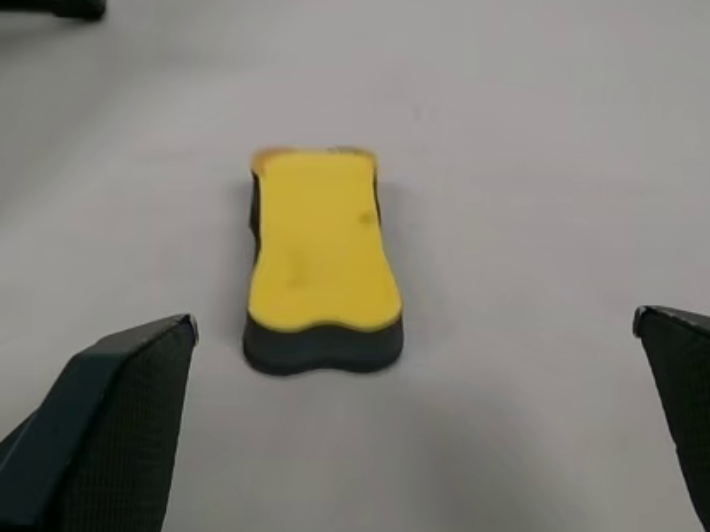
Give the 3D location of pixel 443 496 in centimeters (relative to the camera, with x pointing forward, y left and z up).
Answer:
(13.5, -1.8, -4.6)

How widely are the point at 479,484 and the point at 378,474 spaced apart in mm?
21

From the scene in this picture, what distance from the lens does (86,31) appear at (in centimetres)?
26.9

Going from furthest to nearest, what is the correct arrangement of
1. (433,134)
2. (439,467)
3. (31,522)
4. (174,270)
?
(433,134) → (174,270) → (439,467) → (31,522)

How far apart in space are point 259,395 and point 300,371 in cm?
1.1

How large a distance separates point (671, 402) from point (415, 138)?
153mm

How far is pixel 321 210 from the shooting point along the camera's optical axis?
0.587 ft

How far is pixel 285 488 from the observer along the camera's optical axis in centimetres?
13.4

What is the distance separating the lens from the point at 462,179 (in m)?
0.22

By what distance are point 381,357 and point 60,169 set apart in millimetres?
118

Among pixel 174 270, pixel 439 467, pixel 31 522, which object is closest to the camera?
pixel 31 522

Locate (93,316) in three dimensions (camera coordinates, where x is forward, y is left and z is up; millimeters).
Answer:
(164, 64, -12)

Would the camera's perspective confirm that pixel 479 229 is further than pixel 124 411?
Yes

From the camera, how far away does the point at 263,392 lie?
152 millimetres

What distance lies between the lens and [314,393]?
153 millimetres

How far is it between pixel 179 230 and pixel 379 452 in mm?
87

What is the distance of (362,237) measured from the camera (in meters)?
0.17

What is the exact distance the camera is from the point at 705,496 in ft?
0.28

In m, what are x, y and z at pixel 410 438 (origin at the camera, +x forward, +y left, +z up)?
(0.146, -0.012, -0.037)

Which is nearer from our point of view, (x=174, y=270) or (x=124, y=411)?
(x=124, y=411)

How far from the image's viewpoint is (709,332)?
0.09 metres

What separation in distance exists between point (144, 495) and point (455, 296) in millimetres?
113
